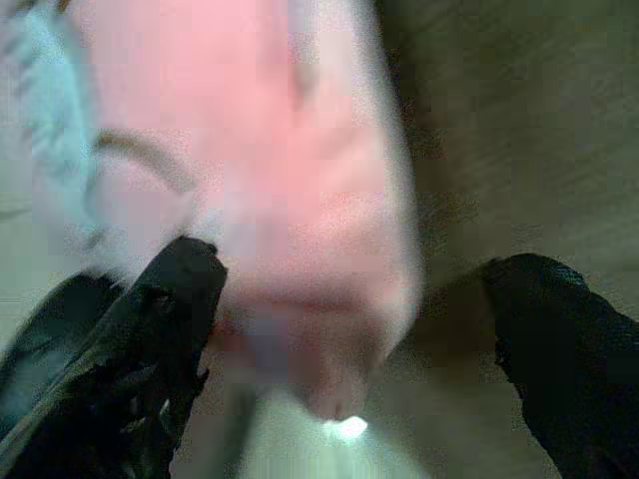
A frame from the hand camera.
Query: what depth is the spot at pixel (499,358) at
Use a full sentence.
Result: Along the camera's viewing axis, the spot at pixel (499,358) is 9.9 centimeters out.
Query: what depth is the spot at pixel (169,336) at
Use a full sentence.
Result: Along the camera's viewing axis, the spot at pixel (169,336) is 7.2 centimeters out.
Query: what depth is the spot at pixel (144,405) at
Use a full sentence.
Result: Along the camera's viewing axis, the spot at pixel (144,405) is 6.3 centimeters out.
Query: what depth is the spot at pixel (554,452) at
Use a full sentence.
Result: Along the camera's viewing axis, the spot at pixel (554,452) is 7.2 centimeters out.
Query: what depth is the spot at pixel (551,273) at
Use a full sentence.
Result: Along the camera's viewing axis, the spot at pixel (551,273) is 8.5 centimeters out.
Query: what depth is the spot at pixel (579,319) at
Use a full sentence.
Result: Along the camera's viewing axis, the spot at pixel (579,319) is 7.1 centimeters out.
